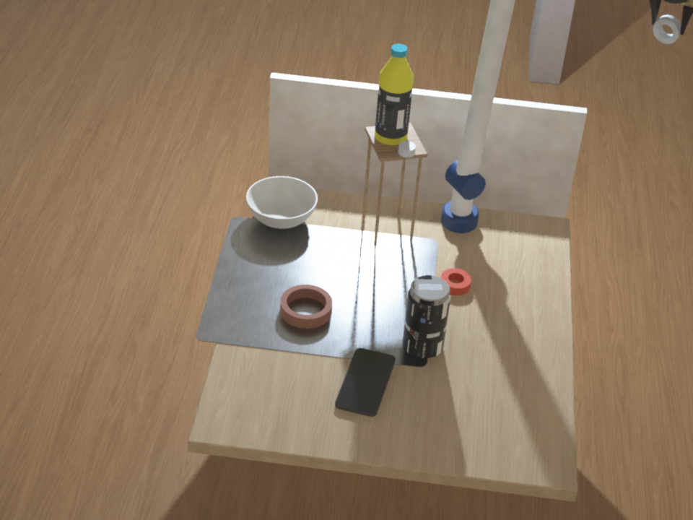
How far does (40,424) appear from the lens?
10.612 feet

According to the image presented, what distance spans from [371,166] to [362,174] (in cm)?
3.2

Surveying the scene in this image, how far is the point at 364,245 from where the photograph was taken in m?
2.633

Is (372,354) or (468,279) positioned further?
(468,279)

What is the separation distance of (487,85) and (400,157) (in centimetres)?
21.8

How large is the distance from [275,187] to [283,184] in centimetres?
1.8

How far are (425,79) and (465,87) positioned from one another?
149mm

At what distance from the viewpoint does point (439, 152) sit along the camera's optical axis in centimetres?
285.7

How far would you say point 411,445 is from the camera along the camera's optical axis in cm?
221.7

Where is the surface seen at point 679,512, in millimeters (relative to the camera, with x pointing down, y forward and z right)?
(615, 3134, 812)

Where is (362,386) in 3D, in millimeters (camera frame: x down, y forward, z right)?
(227, 2306, 29)

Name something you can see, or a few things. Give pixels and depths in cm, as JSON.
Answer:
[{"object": "bottle", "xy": [394, 98], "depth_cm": 245.3}, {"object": "phone", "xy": [365, 382], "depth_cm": 231.5}]

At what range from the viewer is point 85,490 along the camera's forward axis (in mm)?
3080

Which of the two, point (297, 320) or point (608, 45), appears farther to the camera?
point (608, 45)

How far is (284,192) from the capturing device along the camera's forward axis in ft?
8.914

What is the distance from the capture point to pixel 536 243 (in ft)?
8.773

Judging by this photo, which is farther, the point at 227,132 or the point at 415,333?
the point at 227,132

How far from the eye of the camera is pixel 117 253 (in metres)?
3.767
